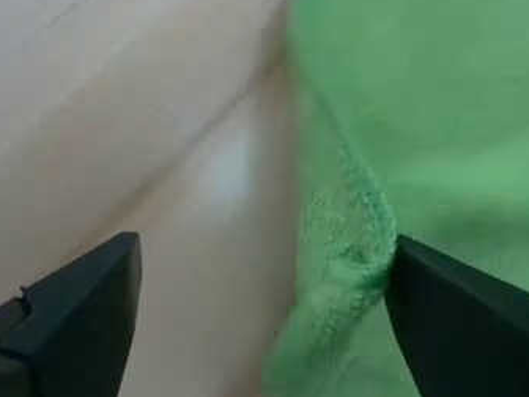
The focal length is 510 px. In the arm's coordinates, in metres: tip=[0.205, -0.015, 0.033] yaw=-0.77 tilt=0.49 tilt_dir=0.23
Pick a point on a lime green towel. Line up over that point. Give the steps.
Lime green towel: pixel (503, 25)
Spot straight below the gripper: (218, 241)
Offset right in the image ≈ 0.093 m
Offset up in the image ≈ 0.066 m
Image right, in the arm's axes = (cos(yaw), sin(yaw)) = (cos(-0.77), sin(-0.77)) = (0.718, -0.696)
Image up, in the arm's axes = (-sin(yaw), cos(yaw)) = (0.696, 0.718)
Move = offset right × image right + offset up × image up = 0.093 × (0.718, -0.696) + 0.066 × (0.696, 0.718) = (0.113, -0.017) m
Target = tip + move = (0.205, -0.015) + (0.113, -0.017) = (0.318, -0.032) m
Distance to move = √(0.113² + (-0.017)²) = 0.114 m
Lined up to begin with (within 0.02 m)? 0.114 ≥ 0.02, so no
